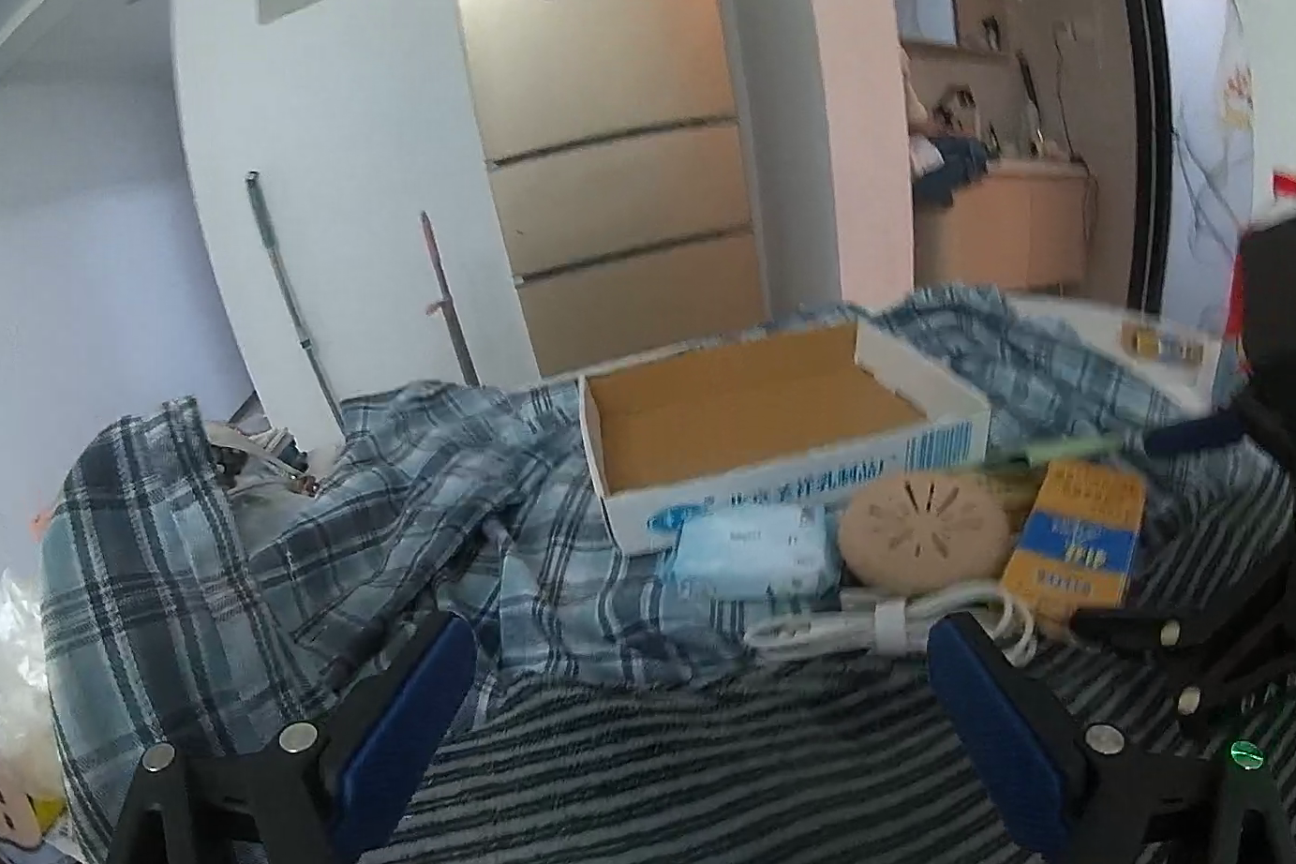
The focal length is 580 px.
Is the round beige disc closer to the right or left edge of the photo? Format: JSON
Answer: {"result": "right"}
If this picture were projected onto a translucent screen, which side would the round beige disc be on for someone watching from behind it: right or left? Format: JSON
Answer: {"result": "left"}
